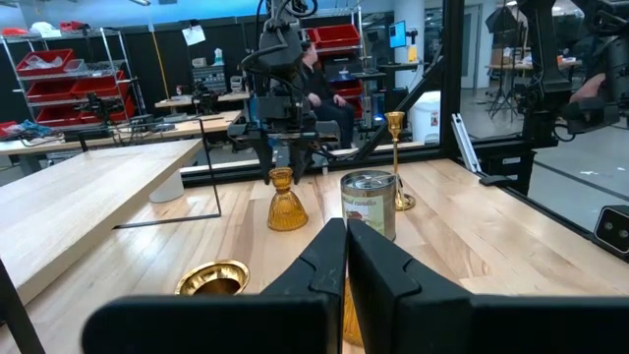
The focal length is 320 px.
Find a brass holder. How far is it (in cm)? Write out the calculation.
Pixel: (287, 212)
Endpoints: (287, 167), (287, 230)
Size in the image = 230 - 167 = 63 px
True size ≈ 10.3 cm
Distance from the camera = focal length · true size / size in the image = 320 · 10.3 / 63 = 52.3 cm
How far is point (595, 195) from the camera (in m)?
2.183
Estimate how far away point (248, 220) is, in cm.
56.2
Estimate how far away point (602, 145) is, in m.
3.178
